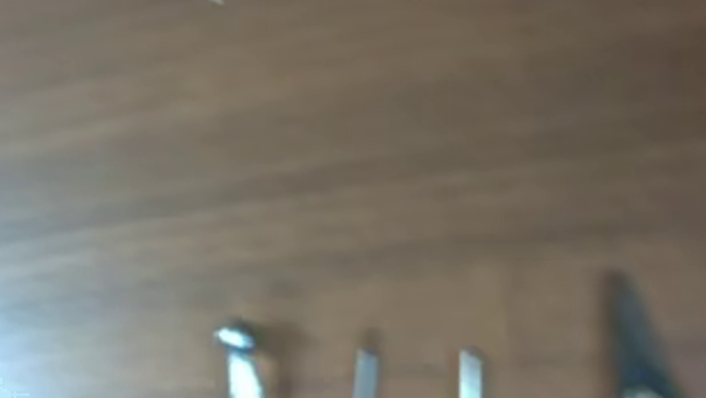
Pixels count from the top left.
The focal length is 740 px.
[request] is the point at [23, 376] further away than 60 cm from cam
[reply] No
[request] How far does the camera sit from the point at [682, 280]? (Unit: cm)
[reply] Approx. 37.2 cm
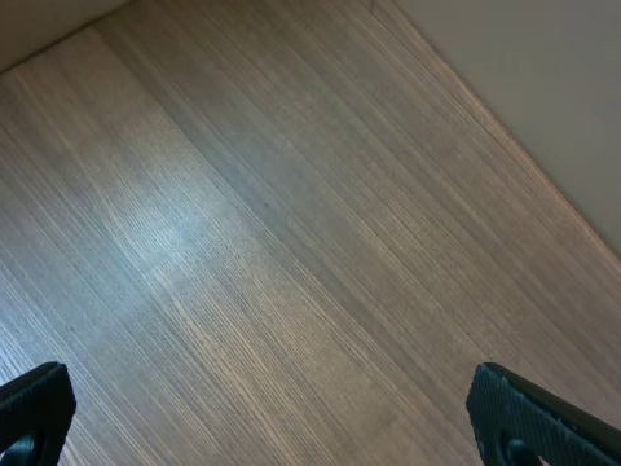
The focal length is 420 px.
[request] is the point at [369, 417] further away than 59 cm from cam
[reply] No
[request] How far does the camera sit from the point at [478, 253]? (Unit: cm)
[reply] Approx. 42.3 cm
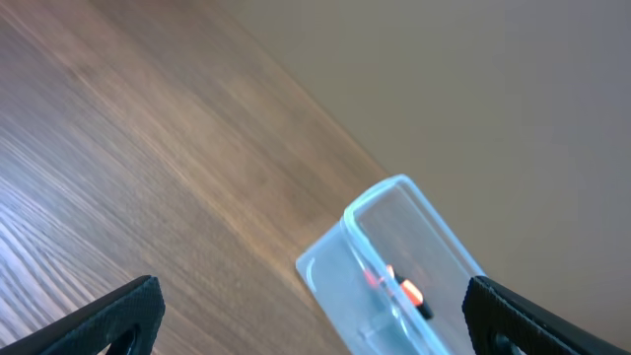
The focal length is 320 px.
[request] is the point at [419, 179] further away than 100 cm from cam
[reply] No
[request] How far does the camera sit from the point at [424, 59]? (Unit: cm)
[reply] Approx. 53.7 cm
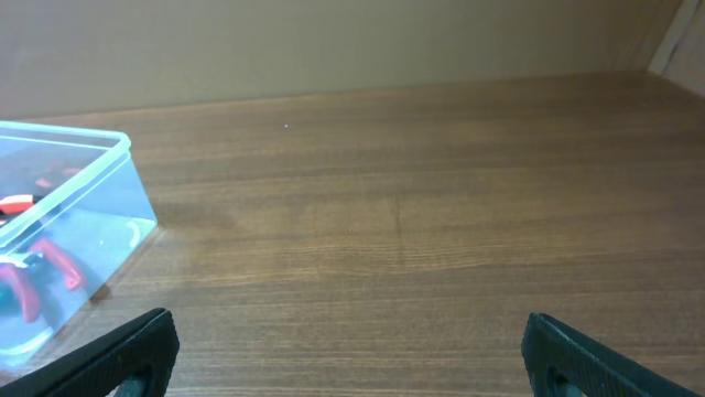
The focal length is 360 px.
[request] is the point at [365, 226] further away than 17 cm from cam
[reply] Yes
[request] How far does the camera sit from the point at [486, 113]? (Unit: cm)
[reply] Approx. 52.1 cm
